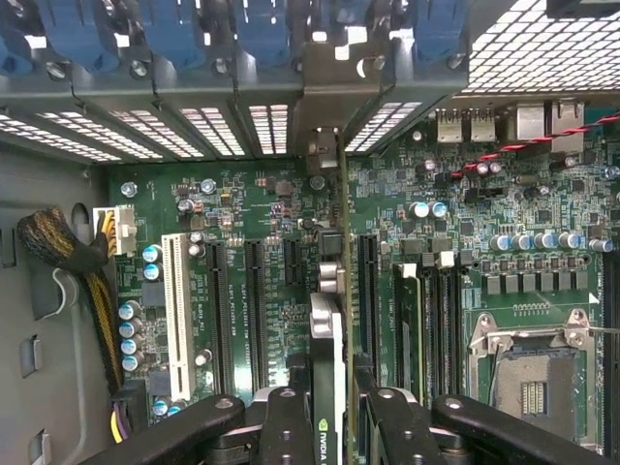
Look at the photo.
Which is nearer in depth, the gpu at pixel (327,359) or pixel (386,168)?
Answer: The gpu at pixel (327,359)
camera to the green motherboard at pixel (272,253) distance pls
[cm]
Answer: Approximately 20.9 centimeters
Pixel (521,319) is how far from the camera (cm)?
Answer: Approximately 21.8 centimeters
